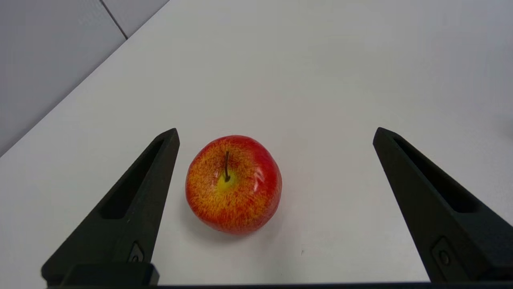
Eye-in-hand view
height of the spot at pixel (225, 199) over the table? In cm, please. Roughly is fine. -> 6
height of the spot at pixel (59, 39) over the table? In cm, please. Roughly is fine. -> 5
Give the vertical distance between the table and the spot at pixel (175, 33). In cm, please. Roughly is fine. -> 0
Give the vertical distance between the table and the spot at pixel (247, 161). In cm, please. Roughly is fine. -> 7
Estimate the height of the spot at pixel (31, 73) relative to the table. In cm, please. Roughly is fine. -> 4
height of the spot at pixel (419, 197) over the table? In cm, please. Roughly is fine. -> 15
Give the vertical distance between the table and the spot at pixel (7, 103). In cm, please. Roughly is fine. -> 4
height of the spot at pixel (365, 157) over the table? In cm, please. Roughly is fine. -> 0
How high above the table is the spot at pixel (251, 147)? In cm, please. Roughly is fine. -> 7
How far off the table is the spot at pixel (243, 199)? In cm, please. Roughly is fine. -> 7
